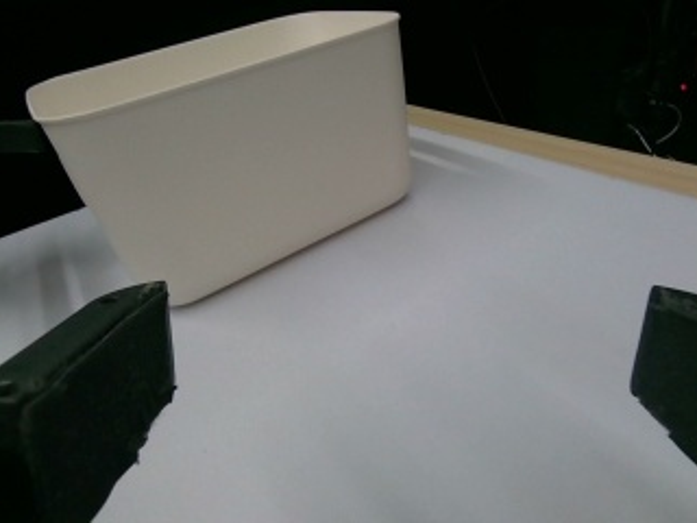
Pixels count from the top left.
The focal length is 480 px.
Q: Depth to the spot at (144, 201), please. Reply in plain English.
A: The distance from the camera to the spot at (144, 201) is 29.2 cm.
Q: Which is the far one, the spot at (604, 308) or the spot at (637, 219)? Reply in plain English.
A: Of the spot at (604, 308) and the spot at (637, 219), the one farther from the camera is the spot at (637, 219).
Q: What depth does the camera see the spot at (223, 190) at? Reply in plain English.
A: The z-distance from the camera to the spot at (223, 190) is 31.4 cm.
